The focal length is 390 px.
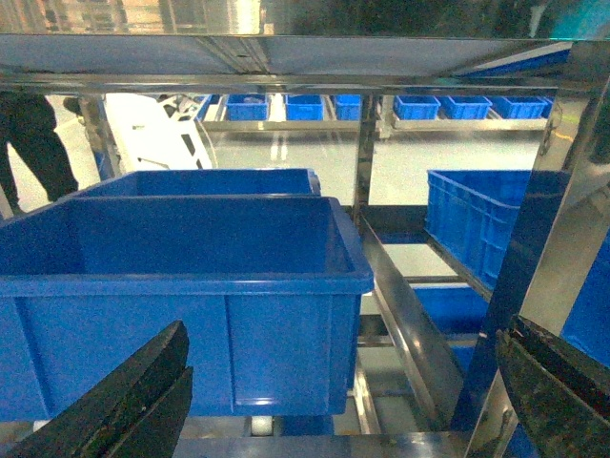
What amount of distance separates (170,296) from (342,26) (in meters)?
0.272

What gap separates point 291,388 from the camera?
0.396m

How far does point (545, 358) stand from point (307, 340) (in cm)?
30.5

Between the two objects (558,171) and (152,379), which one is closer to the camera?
(152,379)

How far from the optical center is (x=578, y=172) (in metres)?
0.217

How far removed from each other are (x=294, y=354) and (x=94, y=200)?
1.589 feet

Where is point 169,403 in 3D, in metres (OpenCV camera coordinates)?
(-0.034, 0.038, 0.089)

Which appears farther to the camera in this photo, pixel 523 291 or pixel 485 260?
pixel 485 260

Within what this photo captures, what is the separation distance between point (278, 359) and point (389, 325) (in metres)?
0.321

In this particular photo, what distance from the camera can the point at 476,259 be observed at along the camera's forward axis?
0.754 meters

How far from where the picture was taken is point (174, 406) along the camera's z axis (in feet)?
0.303

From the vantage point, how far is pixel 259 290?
342 millimetres

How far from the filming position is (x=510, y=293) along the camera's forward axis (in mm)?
276

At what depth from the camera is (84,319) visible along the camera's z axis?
0.360 m

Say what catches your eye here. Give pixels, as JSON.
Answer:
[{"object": "person", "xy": [33, 143]}]

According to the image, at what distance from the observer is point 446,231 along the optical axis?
0.901 m

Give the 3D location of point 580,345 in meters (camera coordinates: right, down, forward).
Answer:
(0.339, 0.136, 0.488)

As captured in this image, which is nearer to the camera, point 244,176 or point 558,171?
point 558,171
